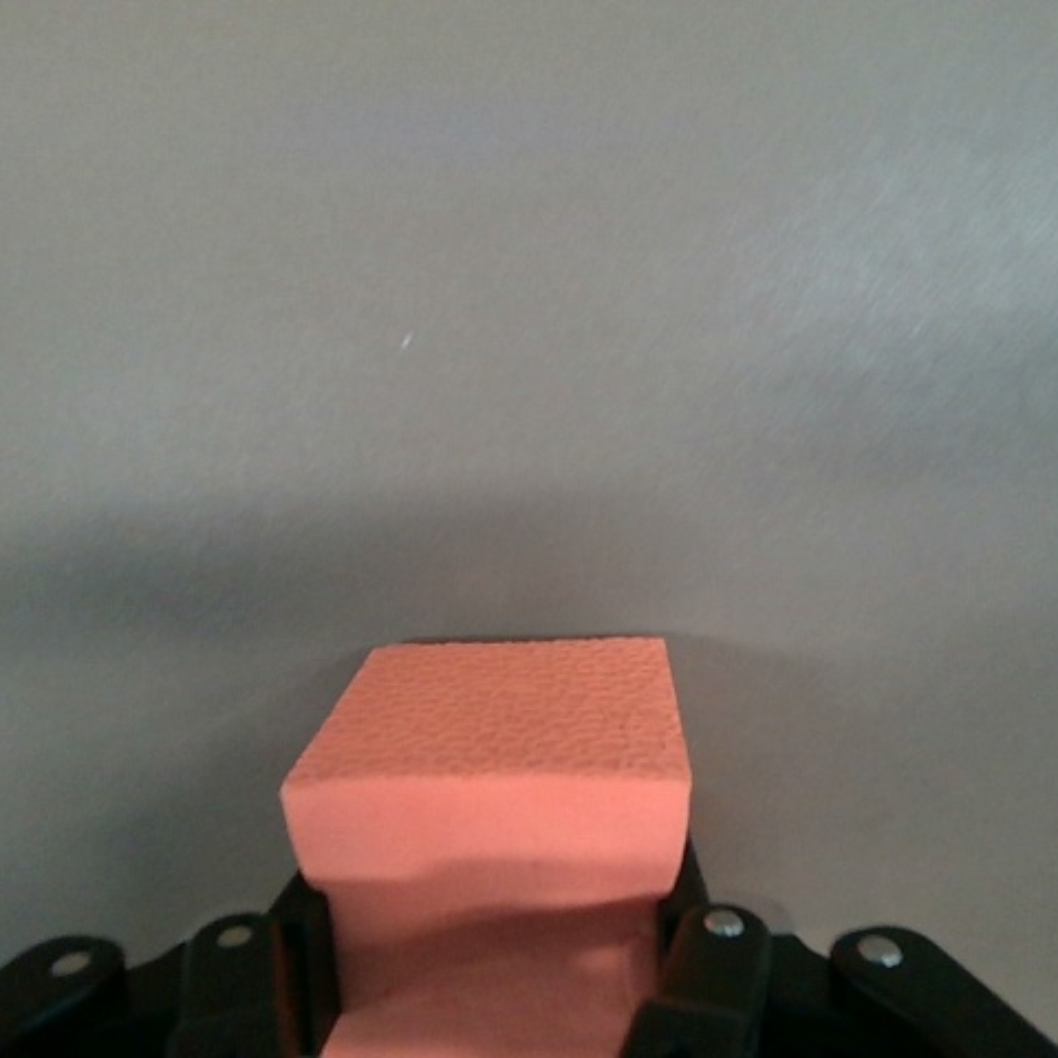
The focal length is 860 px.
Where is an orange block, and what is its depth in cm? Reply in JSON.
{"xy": [488, 794], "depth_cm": 11.9}
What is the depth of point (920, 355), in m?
0.172
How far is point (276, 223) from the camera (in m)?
0.177
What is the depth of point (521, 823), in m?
0.120
